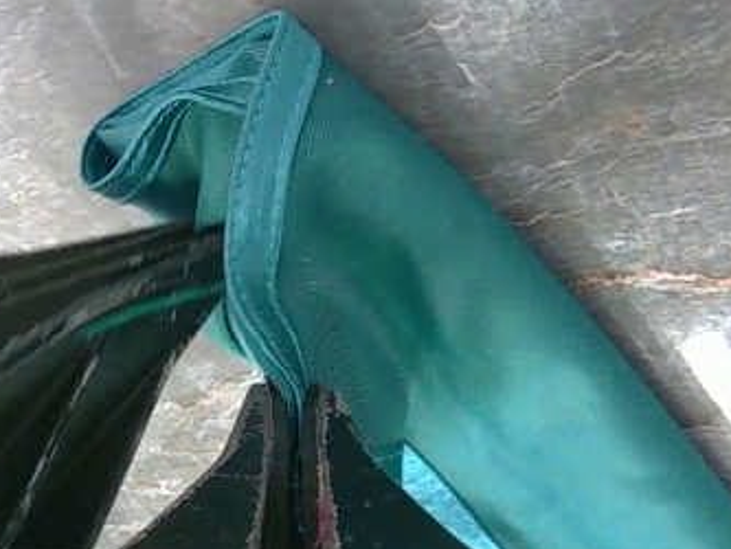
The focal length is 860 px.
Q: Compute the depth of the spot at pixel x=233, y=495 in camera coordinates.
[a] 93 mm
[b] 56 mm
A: a
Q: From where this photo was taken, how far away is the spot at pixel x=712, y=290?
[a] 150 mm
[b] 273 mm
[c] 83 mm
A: a
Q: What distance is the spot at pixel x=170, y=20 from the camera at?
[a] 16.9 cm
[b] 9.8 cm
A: a
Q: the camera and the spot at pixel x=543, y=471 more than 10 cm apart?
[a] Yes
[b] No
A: a
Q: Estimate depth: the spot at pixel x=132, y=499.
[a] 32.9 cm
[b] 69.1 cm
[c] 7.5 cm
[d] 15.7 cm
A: a
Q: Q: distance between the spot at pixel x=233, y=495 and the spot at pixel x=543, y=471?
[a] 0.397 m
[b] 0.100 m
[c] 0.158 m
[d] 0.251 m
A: b
